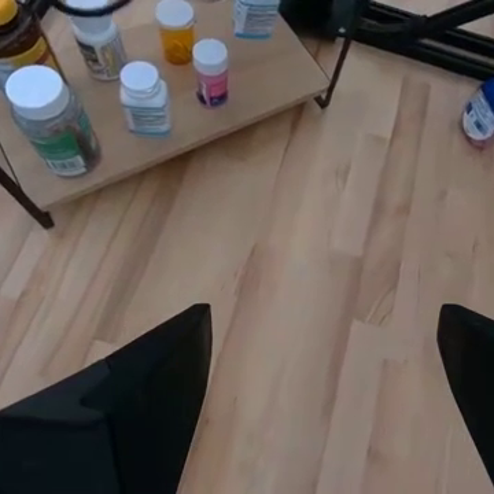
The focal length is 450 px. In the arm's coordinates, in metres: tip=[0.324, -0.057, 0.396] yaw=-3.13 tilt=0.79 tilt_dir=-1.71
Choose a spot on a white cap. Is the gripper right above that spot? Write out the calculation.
White cap: pixel (39, 96)
Where the gripper would land: (244, 425)
Offset right in the picture ≈ -0.208 m
Offset up in the picture ≈ 0.264 m
Picture right, in the arm's axes = (cos(yaw), sin(yaw)) = (cos(-3.13), sin(-3.13)) = (-1.000, -0.012)
Picture up, in the arm's axes = (-sin(yaw), cos(yaw)) = (0.012, -1.000)
Move = offset right × picture right + offset up × picture up = -0.208 × (-1.000, -0.012) + 0.264 × (0.012, -1.000) = (0.211, -0.262) m
New position = tip + move = (0.324, -0.057) + (0.211, -0.262) = (0.535, -0.319) m
Distance to move = √(0.211² + (-0.262)²) = 0.336 m
Lined up (within 0.02 m)? 0.336 ≥ 0.02, so no
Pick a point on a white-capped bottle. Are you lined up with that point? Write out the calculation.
White-capped bottle: pixel (143, 87)
Where the gripper would land: (244, 425)
Offset right in the picture ≈ -0.127 m
Offset up in the picture ≈ 0.316 m
Picture right, in the arm's axes = (cos(yaw), sin(yaw)) = (cos(-3.13), sin(-3.13)) = (-1.000, -0.012)
Picture up, in the arm's axes = (-sin(yaw), cos(yaw)) = (0.012, -1.000)
Move = offset right × picture right + offset up × picture up = -0.127 × (-1.000, -0.012) + 0.316 × (0.012, -1.000) = (0.131, -0.314) m
New position = tip + move = (0.324, -0.057) + (0.131, -0.314) = (0.455, -0.371) m
Distance to move = √(0.131² + (-0.314)²) = 0.340 m
Lined up (within 0.02 m)? 0.340 ≥ 0.02, so no
